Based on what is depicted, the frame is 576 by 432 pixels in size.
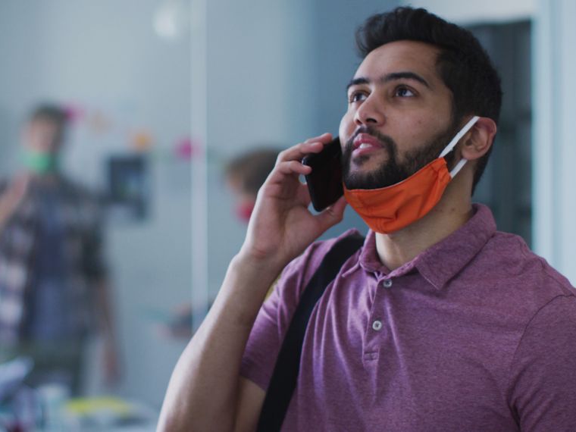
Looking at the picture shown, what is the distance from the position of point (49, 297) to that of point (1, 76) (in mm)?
973

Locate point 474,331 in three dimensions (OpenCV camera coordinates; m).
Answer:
(0.31, 0.19, 1.32)

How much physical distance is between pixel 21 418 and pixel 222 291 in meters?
2.07

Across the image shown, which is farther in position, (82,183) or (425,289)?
(82,183)

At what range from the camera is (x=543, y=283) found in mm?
1330

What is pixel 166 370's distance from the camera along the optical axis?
3.47 meters

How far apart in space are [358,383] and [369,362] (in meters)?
0.04

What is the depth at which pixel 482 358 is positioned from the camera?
4.20ft

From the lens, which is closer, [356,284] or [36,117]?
[356,284]

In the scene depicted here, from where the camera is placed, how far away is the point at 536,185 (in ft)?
11.0

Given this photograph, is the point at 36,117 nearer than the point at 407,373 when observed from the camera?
No

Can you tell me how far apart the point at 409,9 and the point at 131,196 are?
211cm

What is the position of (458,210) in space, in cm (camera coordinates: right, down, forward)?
(34, -1, 156)

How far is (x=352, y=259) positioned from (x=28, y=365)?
2.20m

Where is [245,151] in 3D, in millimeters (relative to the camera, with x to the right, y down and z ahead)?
(-188, -290, 3473)

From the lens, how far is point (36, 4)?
10.9ft

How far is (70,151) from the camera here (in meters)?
3.39

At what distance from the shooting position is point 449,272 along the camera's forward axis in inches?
55.3

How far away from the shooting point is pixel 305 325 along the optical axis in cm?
151

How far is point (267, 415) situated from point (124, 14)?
8.01 feet

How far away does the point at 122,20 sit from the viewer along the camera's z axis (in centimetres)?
343
